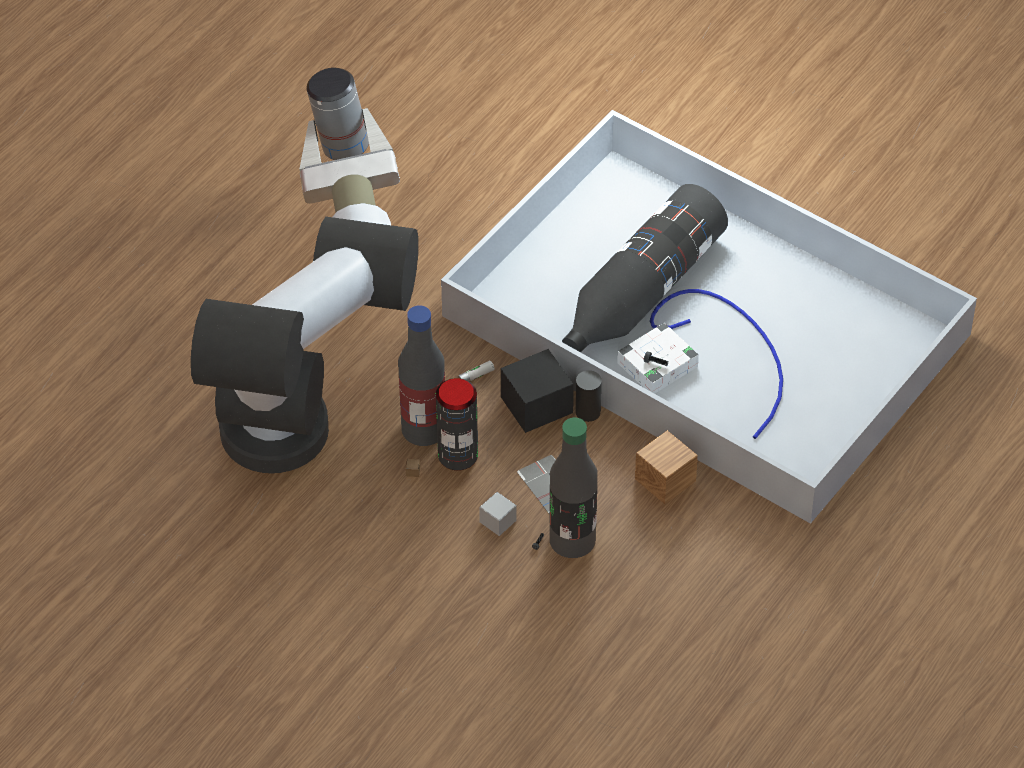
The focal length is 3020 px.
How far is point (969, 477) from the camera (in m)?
3.960
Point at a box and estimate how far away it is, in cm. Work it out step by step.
Position in the image: (536, 390)
Endpoints: (524, 359), (550, 422)
Apparent size = √((550 - 524)² + (422 - 359)²) = 68 px
Physical size ≈ 9.0 cm
Distance from the camera = focal length · physical size / apparent size = 3020 · 9.0 / 68 = 399.7 cm
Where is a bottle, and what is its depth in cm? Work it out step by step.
Position in the image: (647, 266)
Endpoints: (618, 250), (664, 293)
Apparent size = √((664 - 618)² + (293 - 250)²) = 63 px
Physical size ≈ 8.5 cm
Distance from the camera = focal length · physical size / apparent size = 3020 · 8.5 / 63 = 407.5 cm
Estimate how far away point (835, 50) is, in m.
4.472
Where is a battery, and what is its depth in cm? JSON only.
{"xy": [477, 371], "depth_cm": 406.2}
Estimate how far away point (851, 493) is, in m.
3.944
